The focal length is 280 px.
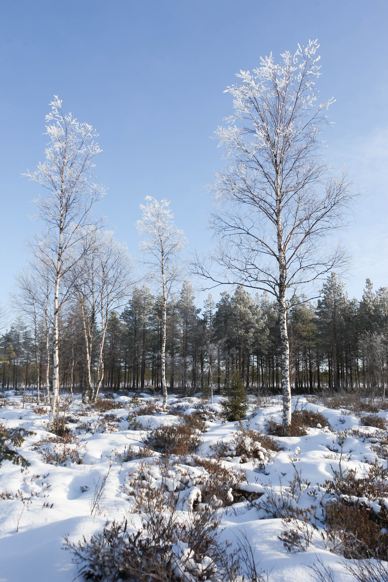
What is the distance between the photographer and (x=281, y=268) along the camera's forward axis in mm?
9516

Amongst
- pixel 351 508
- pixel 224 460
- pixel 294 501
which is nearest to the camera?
pixel 351 508

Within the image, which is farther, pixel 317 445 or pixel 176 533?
pixel 317 445

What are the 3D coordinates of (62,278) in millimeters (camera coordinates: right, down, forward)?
(-7168, -667, 15156)

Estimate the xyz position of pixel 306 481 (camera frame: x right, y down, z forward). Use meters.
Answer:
(1.85, 3.13, 4.57)

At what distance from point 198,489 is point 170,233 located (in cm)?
1458

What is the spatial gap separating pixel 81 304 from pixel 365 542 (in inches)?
656

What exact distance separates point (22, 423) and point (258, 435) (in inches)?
337

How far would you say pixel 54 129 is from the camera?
11.1 m

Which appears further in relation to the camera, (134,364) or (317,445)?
(134,364)

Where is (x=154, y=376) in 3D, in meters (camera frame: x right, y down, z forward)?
(-6.43, 13.98, 45.56)

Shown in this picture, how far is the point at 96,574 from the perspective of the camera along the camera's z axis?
90.7 inches

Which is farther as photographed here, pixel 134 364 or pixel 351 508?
pixel 134 364

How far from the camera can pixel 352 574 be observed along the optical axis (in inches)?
87.0

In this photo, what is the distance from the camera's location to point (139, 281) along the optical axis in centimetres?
1831

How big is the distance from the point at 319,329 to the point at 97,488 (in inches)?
1326

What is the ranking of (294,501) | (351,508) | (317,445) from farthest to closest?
(317,445) → (294,501) → (351,508)

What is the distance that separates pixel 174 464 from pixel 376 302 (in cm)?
3171

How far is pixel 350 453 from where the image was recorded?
6.64 m

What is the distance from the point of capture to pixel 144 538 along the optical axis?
2725mm

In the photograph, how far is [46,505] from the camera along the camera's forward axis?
368cm

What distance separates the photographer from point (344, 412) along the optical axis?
435 inches

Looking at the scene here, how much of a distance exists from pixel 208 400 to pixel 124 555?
61.1 ft
